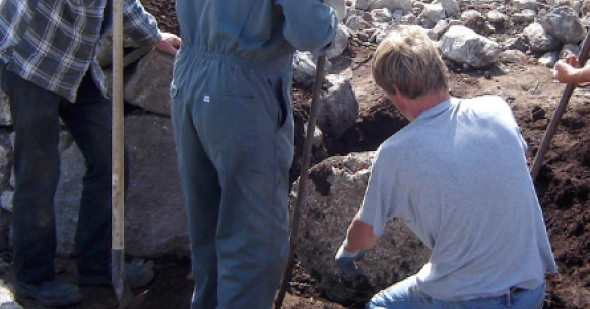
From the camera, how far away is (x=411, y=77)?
116 inches

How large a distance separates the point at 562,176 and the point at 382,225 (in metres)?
1.86

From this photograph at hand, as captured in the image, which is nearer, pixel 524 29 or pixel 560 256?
pixel 560 256

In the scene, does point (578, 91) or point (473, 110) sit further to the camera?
point (578, 91)

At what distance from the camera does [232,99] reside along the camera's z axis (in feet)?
10.2

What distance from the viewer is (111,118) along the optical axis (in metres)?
4.15

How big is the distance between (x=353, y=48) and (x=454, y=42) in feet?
2.65

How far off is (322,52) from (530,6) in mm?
4271

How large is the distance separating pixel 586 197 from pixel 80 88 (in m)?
2.73

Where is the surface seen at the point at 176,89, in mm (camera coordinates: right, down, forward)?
(-474, -259, 3312)

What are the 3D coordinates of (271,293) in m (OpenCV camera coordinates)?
(-0.09, 0.57, 3.42)

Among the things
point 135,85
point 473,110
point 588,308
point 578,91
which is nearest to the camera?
point 473,110

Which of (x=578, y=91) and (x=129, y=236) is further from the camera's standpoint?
(x=578, y=91)

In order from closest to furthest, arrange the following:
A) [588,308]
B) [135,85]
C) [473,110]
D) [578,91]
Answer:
[473,110]
[588,308]
[135,85]
[578,91]

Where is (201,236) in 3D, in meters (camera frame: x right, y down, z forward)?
(-0.39, 0.34, 3.50)

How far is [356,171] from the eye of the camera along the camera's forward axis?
4.19 metres

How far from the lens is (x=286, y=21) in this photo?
2984 mm

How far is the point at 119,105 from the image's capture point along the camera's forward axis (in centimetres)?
367

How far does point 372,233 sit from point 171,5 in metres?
2.58

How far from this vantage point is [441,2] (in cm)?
695

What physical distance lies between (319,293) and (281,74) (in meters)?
1.41

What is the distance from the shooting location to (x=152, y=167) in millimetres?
4670

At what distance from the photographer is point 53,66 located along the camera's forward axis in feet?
12.4
